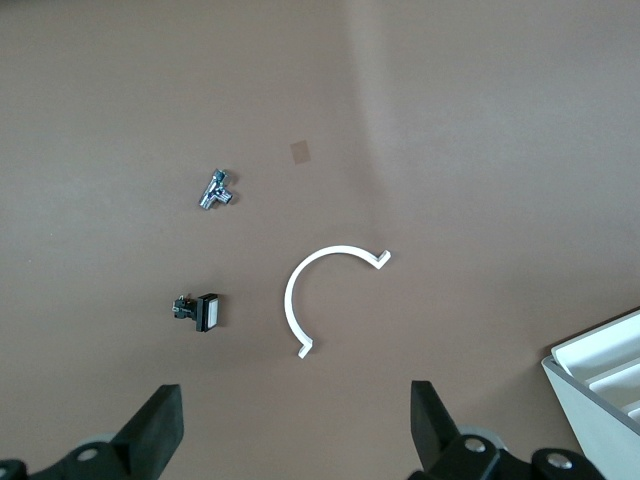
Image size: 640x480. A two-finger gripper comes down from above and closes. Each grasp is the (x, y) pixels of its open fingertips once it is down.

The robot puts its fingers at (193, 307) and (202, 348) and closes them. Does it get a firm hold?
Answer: No

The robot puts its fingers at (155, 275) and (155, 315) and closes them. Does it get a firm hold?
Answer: No

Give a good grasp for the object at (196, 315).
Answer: [[195, 333], [204, 284]]

